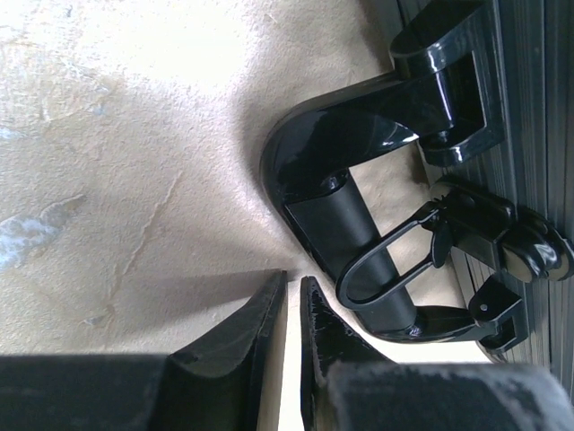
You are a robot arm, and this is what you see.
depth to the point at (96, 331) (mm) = 126
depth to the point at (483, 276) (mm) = 167
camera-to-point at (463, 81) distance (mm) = 88
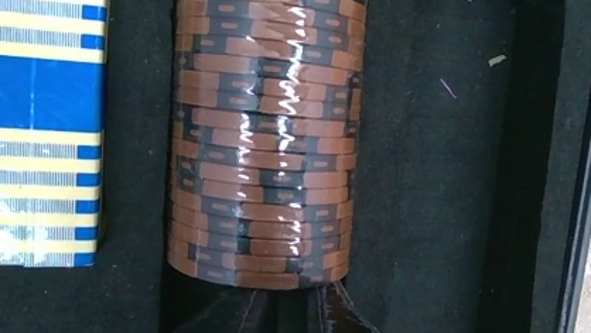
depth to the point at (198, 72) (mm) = 117
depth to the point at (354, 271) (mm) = 142
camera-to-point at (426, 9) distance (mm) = 159
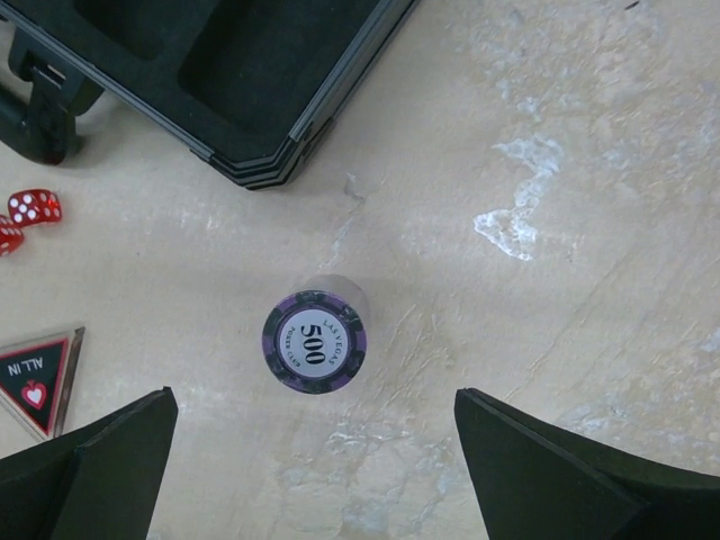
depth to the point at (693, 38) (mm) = 237
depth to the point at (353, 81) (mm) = 208
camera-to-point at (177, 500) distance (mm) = 260
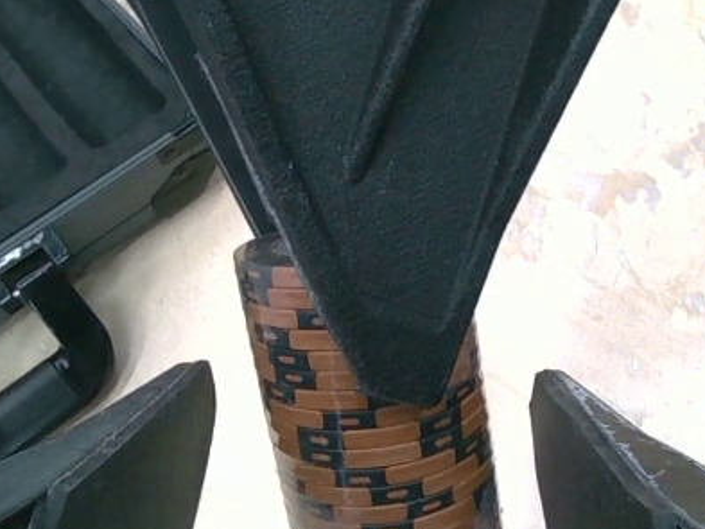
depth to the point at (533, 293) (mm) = 360
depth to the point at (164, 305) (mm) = 365
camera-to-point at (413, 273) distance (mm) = 111
